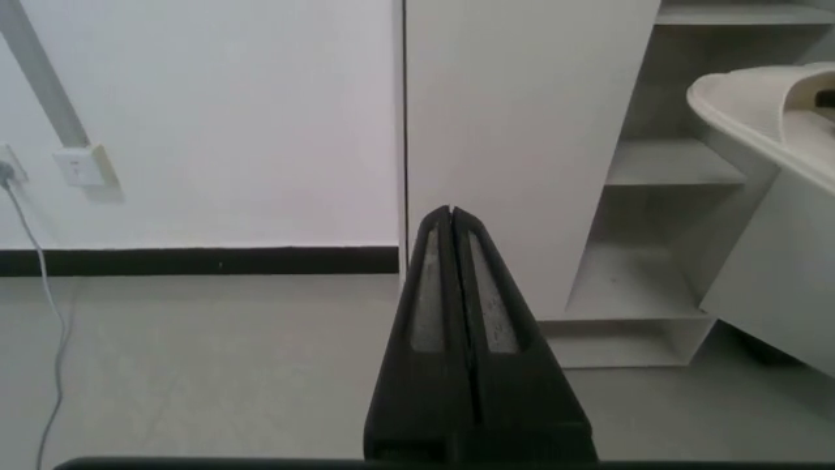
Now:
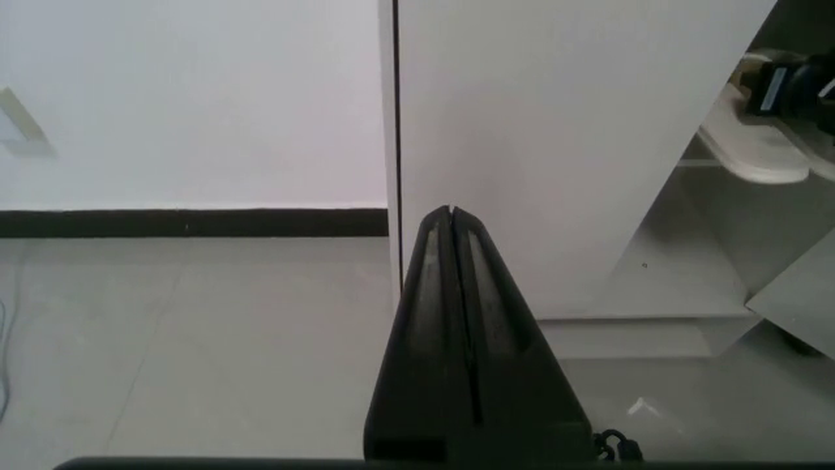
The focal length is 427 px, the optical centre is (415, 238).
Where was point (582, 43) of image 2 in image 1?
[530, 90]
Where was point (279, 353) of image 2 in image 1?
[302, 365]
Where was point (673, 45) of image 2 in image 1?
[589, 91]
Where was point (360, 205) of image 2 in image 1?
[373, 243]
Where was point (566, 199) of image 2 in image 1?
[534, 204]
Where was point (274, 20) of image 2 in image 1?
[313, 93]
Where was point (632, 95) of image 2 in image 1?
[568, 125]
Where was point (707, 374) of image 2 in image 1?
[679, 378]
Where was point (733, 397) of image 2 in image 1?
[703, 397]
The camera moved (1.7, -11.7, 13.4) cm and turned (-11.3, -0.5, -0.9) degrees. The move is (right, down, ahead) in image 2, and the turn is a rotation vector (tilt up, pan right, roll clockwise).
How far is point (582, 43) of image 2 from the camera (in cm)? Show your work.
Match in image 1: (530, 90)
Lens distortion: small
Corrected for the turn = (530, 90) rotated by (11.3, 0.5, 0.9) degrees = (548, -11)
Shift in y = -11 - 43 = -54 px
Pixels from centre = -11 - 238 = -249 px
Depth = (focal length * move down - pixels from centre * move ahead) / shift = (427 * (-11.7) - (-249) * 13.4) / (-54) = (-4995.9 - (-3336.6)) / (-54) = -1659.3 / (-54) = 30.7 cm
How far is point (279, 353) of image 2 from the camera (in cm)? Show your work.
Match in image 1: (302, 365)
Lens distortion: small
Corrected for the turn = (302, 365) rotated by (11.3, 0.5, 0.9) degrees = (309, 275)
Shift in y = 275 - 353 = -78 px
Pixels from centre = 275 - 238 = 37 px
Depth = (focal length * move down - pixels from centre * move ahead) / shift = (427 * (-11.7) - 37 * 13.4) / (-78) = (-4995.9 - 495.8) / (-78) = -5491.7 / (-78) = 70.4 cm
